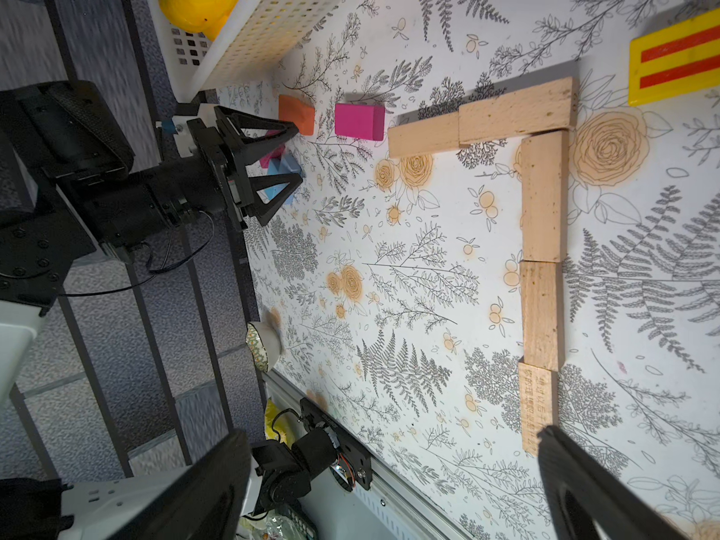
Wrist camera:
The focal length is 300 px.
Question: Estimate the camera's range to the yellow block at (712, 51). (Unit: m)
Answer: I'd say 0.119 m.

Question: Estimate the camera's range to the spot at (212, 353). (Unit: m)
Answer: I'd say 0.712 m.

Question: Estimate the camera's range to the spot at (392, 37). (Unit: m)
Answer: I'd say 0.265 m.

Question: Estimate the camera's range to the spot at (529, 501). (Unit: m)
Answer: I'd say 0.259 m.

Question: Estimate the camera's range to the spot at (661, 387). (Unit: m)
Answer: I'd say 0.168 m.

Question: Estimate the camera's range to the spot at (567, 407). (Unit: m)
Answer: I'd say 0.215 m.

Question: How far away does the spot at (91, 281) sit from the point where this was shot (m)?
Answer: About 0.570 m.

